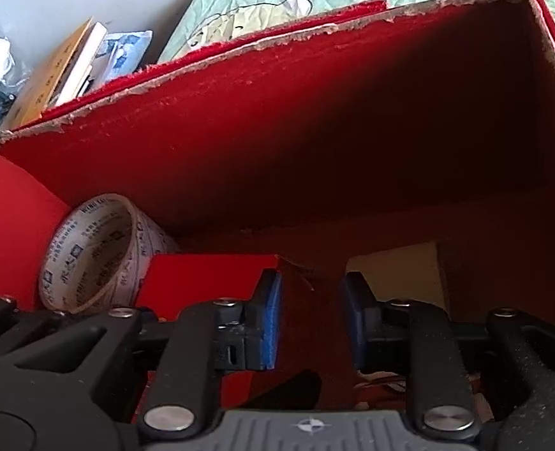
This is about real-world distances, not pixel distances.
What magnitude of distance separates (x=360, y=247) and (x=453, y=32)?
13.7 centimetres

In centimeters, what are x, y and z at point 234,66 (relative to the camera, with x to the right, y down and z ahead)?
(-1.8, -6.3, 18.1)

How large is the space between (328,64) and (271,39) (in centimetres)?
2.4

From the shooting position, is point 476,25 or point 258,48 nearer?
point 476,25

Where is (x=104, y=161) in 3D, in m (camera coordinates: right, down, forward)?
(-0.097, -0.034, 0.252)

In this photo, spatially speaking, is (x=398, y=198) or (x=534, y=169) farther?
(x=398, y=198)

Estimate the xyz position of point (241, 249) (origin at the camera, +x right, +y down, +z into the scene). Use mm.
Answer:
(-22, 15, 296)

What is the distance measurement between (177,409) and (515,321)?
0.066 meters

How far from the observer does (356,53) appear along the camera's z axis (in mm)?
167

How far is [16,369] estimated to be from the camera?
6.5 centimetres

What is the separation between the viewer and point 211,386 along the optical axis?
70mm

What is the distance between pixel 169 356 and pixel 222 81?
0.452 feet

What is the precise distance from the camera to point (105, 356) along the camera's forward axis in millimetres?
78

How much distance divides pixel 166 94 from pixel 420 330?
156mm

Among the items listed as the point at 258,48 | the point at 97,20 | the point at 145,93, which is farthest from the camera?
the point at 97,20

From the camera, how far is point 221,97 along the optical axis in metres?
0.198

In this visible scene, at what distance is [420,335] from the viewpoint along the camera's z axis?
0.085 meters

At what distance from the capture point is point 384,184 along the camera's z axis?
0.237 meters

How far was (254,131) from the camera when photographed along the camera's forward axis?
0.705 ft

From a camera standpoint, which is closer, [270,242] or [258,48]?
[258,48]

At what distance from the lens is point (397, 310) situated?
0.337 feet

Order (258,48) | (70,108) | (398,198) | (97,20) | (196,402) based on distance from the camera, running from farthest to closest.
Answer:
(97,20)
(398,198)
(70,108)
(258,48)
(196,402)
